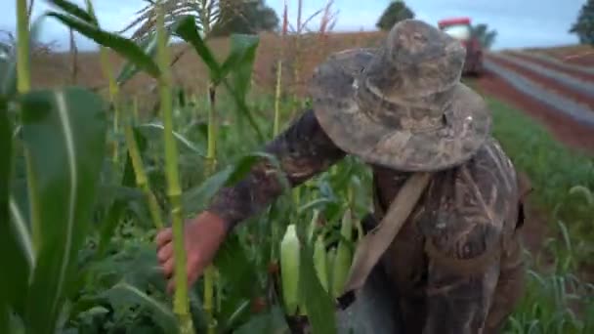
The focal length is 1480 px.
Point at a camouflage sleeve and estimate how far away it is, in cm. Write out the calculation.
Pixel: (265, 178)
Opposite edges: (219, 216), (324, 133)
Apparent span = √((324 - 219)² + (216 - 133)²) = 134 px
Actual span ≈ 28.8 cm
Depth = focal length · actual span / apparent span = 1480 · 28.8 / 134 = 318.1 cm
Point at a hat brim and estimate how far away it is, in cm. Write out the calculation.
Pixel: (386, 137)
Opposite edges: (310, 94), (480, 146)
Apparent span = √((480 - 310)² + (146 - 94)²) = 178 px
Actual span ≈ 35.3 cm
Depth = focal length · actual span / apparent span = 1480 · 35.3 / 178 = 293.5 cm
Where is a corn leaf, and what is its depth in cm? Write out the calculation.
Pixel: (229, 65)
Opposite edges: (190, 17), (263, 138)
Apparent span = √((263 - 190)² + (138 - 17)²) = 141 px
Actual span ≈ 28.4 cm
Depth = focal length · actual span / apparent span = 1480 · 28.4 / 141 = 298.1 cm
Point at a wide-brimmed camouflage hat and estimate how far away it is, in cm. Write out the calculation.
Pixel: (402, 102)
Opposite edges: (312, 82), (489, 119)
Apparent span = √((489 - 312)² + (119 - 82)²) = 181 px
Actual span ≈ 35.7 cm
Depth = focal length · actual span / apparent span = 1480 · 35.7 / 181 = 291.9 cm
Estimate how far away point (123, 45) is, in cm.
251.0
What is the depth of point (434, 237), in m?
2.91
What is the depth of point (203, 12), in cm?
292.4
